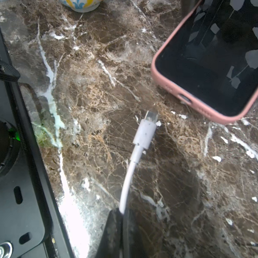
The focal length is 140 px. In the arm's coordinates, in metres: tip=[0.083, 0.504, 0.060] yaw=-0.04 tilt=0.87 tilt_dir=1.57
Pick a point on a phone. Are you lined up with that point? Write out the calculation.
Phone: pixel (217, 56)
Going straight down, the gripper lands at: (122, 209)
Offset right in the image ≈ 0.071 m
Offset up in the image ≈ 0.099 m
Image right, in the arm's axes = (cos(yaw), sin(yaw)) = (cos(-0.04), sin(-0.04)) = (0.999, -0.040)
Image up, in the arm's axes = (-sin(yaw), cos(yaw)) = (0.040, 0.999)
Move = offset right × image right + offset up × image up = 0.071 × (0.999, -0.040) + 0.099 × (0.040, 0.999) = (0.075, 0.096) m
New position = tip + move = (0.083, 0.504) + (0.075, 0.096) = (0.158, 0.600) m
Length of the move = √(0.075² + 0.096²) = 0.122 m
Lined up (within 0.02 m)? 0.122 ≥ 0.02, so no
